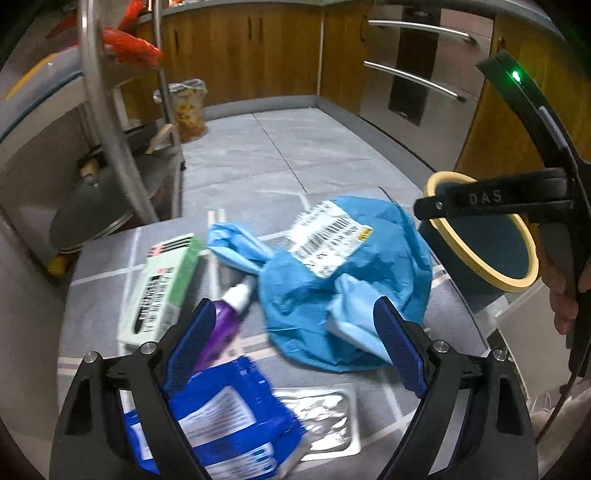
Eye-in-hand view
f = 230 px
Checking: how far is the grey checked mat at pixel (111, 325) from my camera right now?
Around 18.3 cm
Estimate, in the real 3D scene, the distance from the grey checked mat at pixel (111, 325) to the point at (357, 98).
Around 121.9 cm
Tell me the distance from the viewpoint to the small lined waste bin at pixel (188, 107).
Around 85.6 cm
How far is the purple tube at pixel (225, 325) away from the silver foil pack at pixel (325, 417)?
Around 11.8 cm
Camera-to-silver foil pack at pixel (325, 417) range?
Around 14.3 cm
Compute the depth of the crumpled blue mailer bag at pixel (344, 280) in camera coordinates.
Around 17.3 cm
